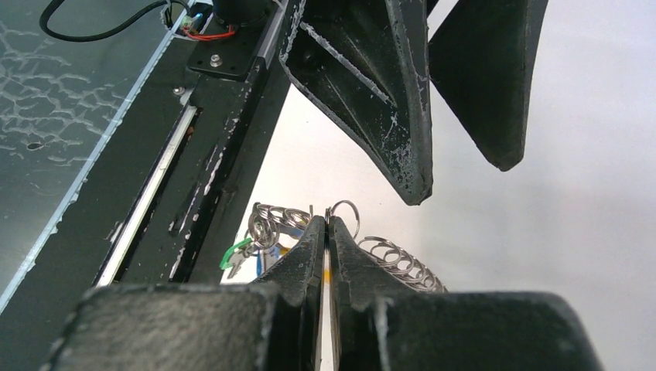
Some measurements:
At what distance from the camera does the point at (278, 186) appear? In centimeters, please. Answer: 32.1
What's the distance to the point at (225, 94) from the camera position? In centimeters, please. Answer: 36.6
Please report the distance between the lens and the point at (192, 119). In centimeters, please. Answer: 35.1
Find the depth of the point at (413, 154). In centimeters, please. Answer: 11.4
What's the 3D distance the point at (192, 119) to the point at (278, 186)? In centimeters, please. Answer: 12.4
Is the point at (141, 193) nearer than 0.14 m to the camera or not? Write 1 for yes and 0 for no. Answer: 0
